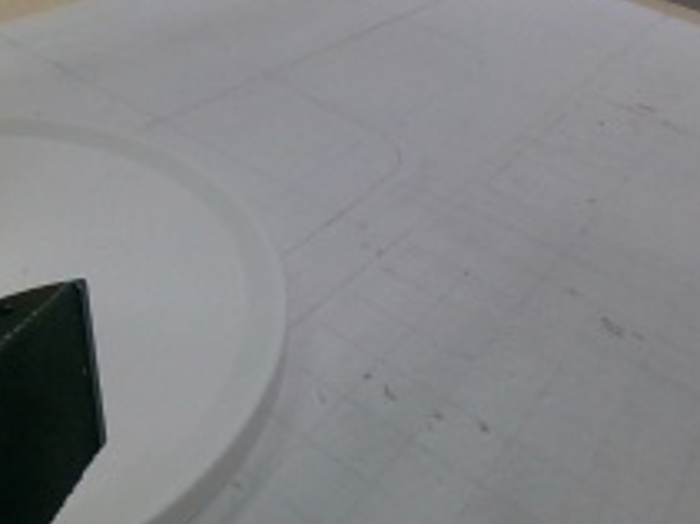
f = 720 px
The range from the camera to the spot at pixel (446, 320) is 25.3 centimeters.
The straight-line distance between the spot at pixel (446, 320) and the spot at pixel (595, 303) is 6.2 centimeters.
Looking through the camera, the spot at pixel (253, 369) is about 20.8 centimeters away.
